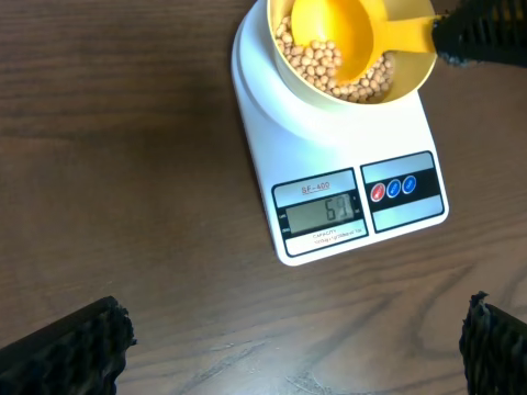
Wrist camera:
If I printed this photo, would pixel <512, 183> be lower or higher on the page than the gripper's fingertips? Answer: higher
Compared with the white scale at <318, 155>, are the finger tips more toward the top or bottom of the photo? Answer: bottom
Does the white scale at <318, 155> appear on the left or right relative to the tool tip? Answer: right
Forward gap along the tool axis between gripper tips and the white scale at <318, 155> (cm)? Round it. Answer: 19
